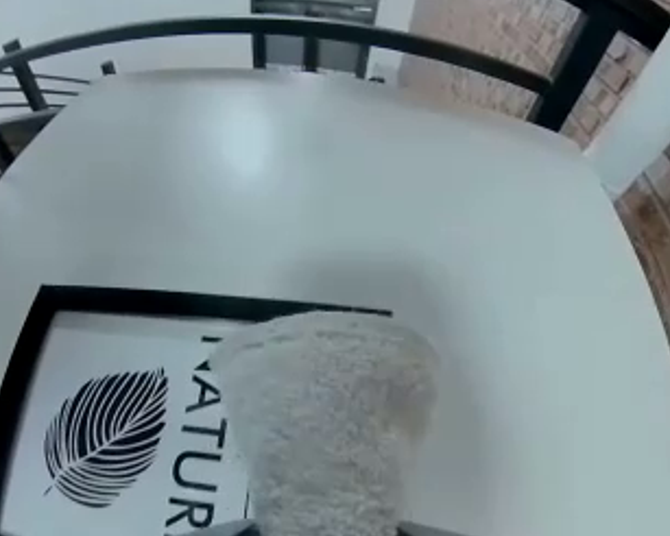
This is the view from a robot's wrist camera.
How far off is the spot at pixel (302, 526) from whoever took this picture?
Roughly 6.7 centimeters.
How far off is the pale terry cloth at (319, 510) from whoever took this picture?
Roughly 6.9 centimeters.
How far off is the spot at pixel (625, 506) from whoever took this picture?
Roughly 12.3 centimeters.
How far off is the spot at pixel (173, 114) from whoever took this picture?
Roughly 29.2 centimeters.
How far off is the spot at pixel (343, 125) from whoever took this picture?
Roughly 29.7 centimeters.
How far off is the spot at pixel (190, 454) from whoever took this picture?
Roughly 11.9 centimeters.
